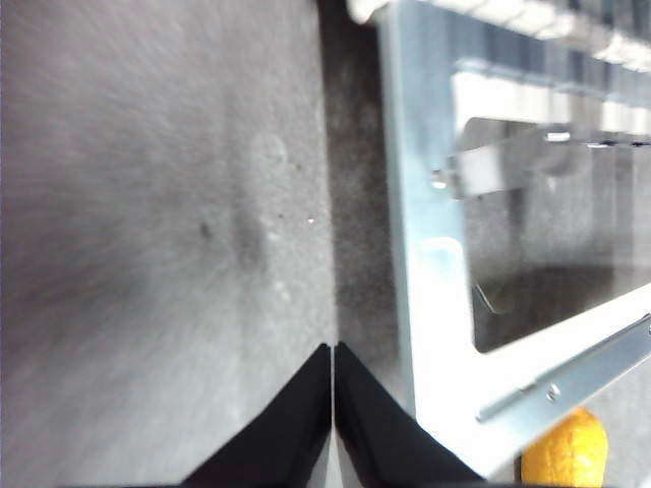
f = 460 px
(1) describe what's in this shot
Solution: A dark gripper tip points at a grey, slightly shiny surface next to a pale metal frame with white slats, with a yellow-orange object at the lower right.
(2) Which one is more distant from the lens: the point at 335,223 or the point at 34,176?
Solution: the point at 335,223
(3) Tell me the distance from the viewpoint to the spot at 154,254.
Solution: 137 mm
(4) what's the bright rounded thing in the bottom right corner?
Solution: A yellow-orange lumpy object, possibly a fruit or vegetable
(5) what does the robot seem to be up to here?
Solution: Unclear, maybe approaching a metal frame or rack
